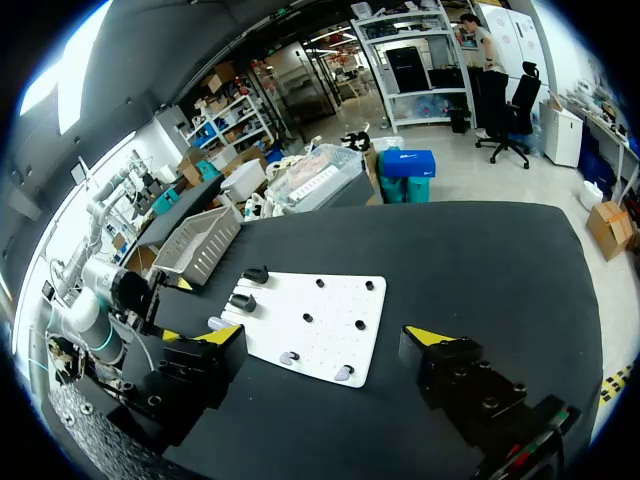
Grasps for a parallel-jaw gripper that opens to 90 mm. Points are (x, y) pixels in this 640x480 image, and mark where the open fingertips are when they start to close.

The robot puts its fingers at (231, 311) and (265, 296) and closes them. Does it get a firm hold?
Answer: Yes

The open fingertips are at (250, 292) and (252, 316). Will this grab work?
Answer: Yes

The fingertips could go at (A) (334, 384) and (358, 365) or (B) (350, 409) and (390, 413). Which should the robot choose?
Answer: A

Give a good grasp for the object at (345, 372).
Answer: [[339, 390], [353, 360]]

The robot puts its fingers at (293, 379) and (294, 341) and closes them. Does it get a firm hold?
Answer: Yes

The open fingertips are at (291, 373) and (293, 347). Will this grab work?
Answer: Yes

